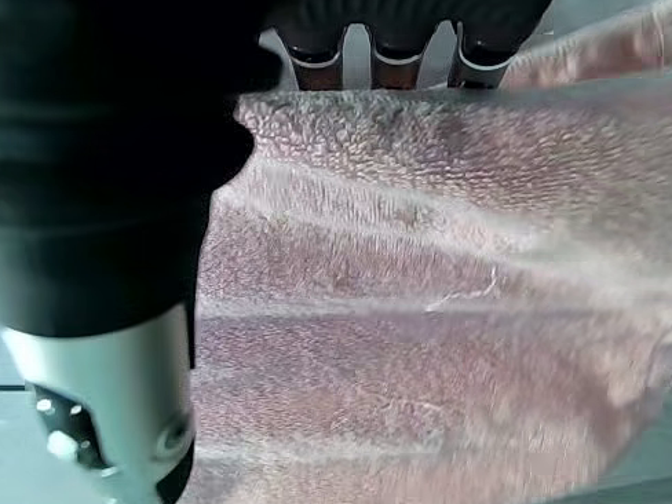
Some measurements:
| pixel (88,328) depth (from camera) | 6.1 cm |
| distant one of pixel (148,331), pixel (186,434) | pixel (186,434) |
| pixel (59,46) distance from lens | 4.5 cm |
| pixel (201,227) depth estimate | 7.0 cm |
